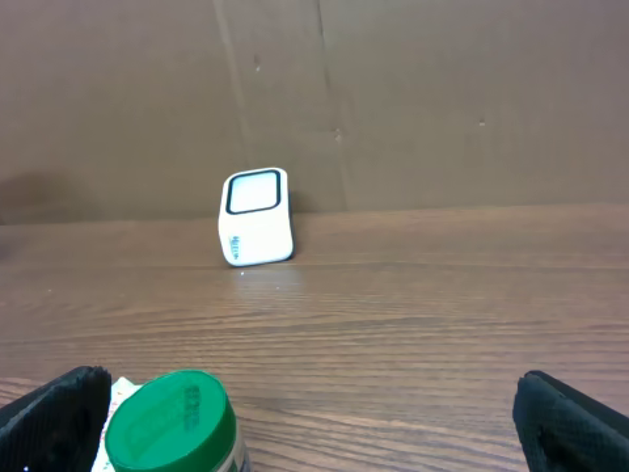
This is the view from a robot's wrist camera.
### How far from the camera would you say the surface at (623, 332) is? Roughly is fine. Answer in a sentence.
The surface at (623, 332) sits 13 inches from the camera.

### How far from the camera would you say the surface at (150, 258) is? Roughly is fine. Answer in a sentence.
The surface at (150, 258) sits 24 inches from the camera.

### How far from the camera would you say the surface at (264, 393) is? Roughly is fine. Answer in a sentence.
The surface at (264, 393) sits 14 inches from the camera.

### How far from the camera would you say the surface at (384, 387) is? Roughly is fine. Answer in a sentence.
The surface at (384, 387) sits 13 inches from the camera.

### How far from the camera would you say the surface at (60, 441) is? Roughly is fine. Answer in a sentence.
The surface at (60, 441) sits 3 inches from the camera.

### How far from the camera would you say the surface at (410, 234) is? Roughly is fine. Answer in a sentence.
The surface at (410, 234) sits 22 inches from the camera.

